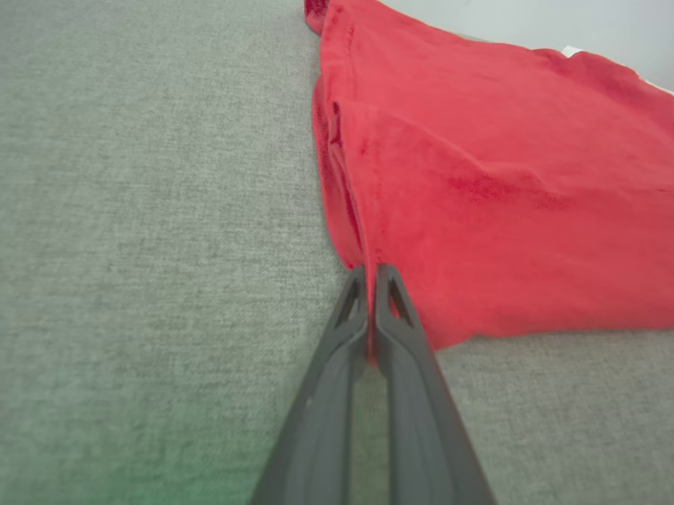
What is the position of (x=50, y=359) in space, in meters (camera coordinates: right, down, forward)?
(-0.072, 0.027, 0.087)

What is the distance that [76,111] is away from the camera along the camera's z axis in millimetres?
137

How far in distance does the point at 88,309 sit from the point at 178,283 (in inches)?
0.91

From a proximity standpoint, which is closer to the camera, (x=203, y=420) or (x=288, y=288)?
(x=203, y=420)

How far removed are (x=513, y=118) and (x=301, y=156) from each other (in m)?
0.135

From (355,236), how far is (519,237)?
7.0 cm

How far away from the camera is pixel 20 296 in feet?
0.310

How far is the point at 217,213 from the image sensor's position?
0.119m

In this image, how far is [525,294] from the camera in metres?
0.118

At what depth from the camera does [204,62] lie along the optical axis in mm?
172

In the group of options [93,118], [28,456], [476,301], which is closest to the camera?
[28,456]

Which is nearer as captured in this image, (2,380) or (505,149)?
(2,380)

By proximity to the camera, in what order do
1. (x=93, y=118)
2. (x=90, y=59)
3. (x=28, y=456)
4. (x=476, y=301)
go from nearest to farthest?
(x=28, y=456) < (x=476, y=301) < (x=93, y=118) < (x=90, y=59)

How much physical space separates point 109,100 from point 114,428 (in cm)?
12.6

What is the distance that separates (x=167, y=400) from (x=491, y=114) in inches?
8.04

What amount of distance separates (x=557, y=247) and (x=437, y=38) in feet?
0.617

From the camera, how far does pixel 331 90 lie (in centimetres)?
16.6

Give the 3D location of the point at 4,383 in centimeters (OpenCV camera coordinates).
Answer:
(-8.0, 3.2, 8.3)

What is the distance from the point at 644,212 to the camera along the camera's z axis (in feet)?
0.512

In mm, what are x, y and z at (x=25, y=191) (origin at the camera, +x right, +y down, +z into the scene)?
(-98, -19, 112)

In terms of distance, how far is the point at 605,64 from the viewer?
0.255 metres

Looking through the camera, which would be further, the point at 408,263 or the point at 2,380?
the point at 408,263

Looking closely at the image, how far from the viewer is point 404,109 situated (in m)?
0.176
